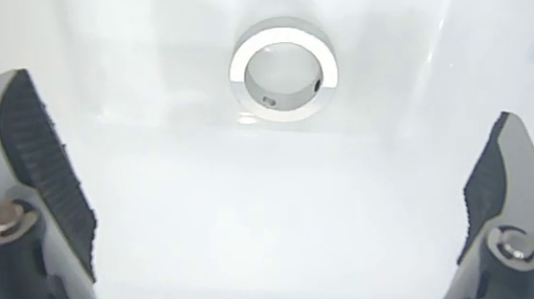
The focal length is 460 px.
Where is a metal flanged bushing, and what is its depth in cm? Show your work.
Position in the image: (290, 98)
Edge pixels: (231, 87), (334, 53)
Apparent size = √((334 - 231)² + (87 - 53)²) = 108 px
Real size ≈ 4.8 cm
Depth = focal length · real size / apparent size = 460 · 4.8 / 108 = 20.4 cm
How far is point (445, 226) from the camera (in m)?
0.264
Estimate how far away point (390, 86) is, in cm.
21.8
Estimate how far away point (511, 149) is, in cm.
10.5
